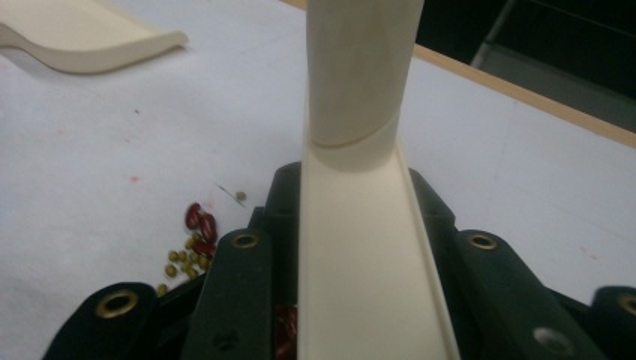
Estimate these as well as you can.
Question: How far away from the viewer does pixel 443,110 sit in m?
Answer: approximately 0.298 metres

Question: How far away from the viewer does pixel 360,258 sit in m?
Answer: approximately 0.074 metres

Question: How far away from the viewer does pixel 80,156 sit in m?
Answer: approximately 0.182 metres

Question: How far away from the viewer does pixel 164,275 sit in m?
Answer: approximately 0.144 metres

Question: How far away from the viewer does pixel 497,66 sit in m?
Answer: approximately 1.462 metres

